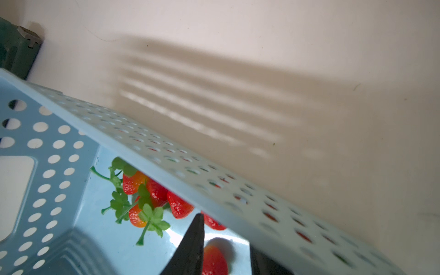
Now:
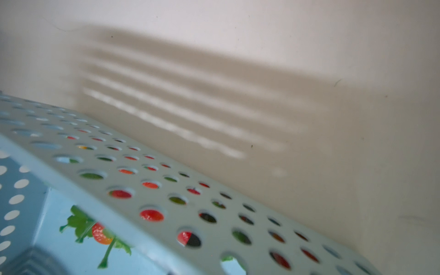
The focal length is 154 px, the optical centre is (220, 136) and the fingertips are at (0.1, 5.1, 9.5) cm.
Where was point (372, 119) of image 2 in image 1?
[391, 121]
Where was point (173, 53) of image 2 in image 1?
[202, 60]
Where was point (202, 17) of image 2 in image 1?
[229, 27]
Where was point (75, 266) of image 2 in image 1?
[109, 247]
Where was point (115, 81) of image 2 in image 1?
[149, 85]
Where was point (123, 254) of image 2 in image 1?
[155, 236]
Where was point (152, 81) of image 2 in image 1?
[182, 85]
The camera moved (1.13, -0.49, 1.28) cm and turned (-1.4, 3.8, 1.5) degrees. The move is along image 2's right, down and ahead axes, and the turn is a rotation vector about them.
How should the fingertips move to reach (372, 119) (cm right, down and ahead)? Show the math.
In image 1: (391, 121)
Lens distortion: small
With the camera's turn undone = (391, 121) rotated by (1.4, -3.8, -1.5) degrees = (370, 114)
Shift in y = 114 - 119 = -5 px, too small to triangulate
Depth ≈ 9.8 cm
Right of the camera = (x - centre x) · depth / focal length = (372 - 220) · 9.8 / 154 = 9.7 cm
Down from the camera = (y - centre y) · depth / focal length = (119 - 136) · 9.8 / 154 = -1.1 cm
Offset = (right, down, depth) - fingertips = (9.7, -1.1, 9.8) - (0.1, 5.1, 9.5) = (9.6, -6.2, 0.3) cm
Would the fingertips close on that exact spot? no
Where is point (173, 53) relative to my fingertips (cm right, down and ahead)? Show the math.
In image 1: (202, 60)
Lens distortion: small
With the camera's turn undone = (202, 60) rotated by (1.4, -3.8, -1.5) degrees = (189, 55)
Shift in x = 189 - 173 = 16 px
Pixels from centre = 189 - 220 = -31 px
Depth = (focal length · move right - pixels from centre · move ahead) / shift = (154 · 1.13 - (-31) · 1.28) / 16 = (174.02 - (-39.68)) / 16 = 213.7 / 16 = 13.4 cm
Right of the camera ≈ -4.1 cm
Down from the camera ≈ -6.7 cm
Offset = (right, down, depth) - fingertips = (-4.1, -6.7, 13.4) - (0.1, 5.1, 9.5) = (-4.2, -11.8, 3.9) cm
Would the fingertips close on that exact spot? no
